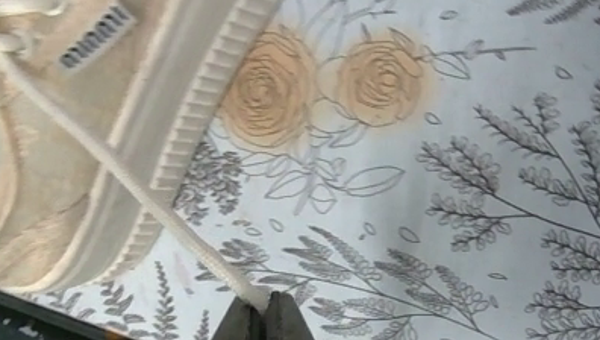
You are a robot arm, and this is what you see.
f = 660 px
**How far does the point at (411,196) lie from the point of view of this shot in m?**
Roughly 0.21 m.

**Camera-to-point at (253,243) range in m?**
Roughly 0.24 m.

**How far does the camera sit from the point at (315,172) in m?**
Roughly 0.22 m.

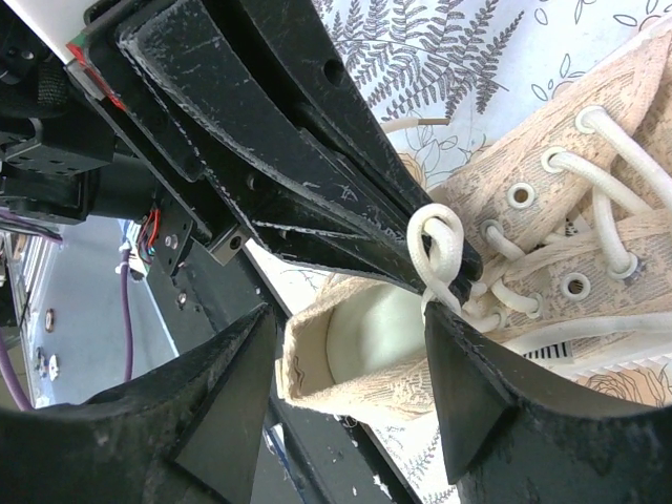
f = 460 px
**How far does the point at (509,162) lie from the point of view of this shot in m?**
Roughly 0.15 m.

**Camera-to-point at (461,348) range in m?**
Roughly 0.10 m.

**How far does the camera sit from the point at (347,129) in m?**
Roughly 0.14 m.

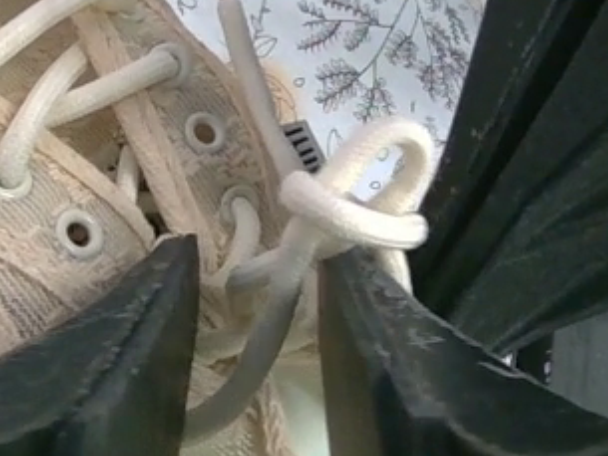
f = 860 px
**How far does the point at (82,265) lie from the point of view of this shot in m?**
Roughly 0.14 m.

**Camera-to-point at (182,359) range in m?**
Roughly 0.13 m.

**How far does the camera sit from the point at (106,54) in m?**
Roughly 0.16 m.

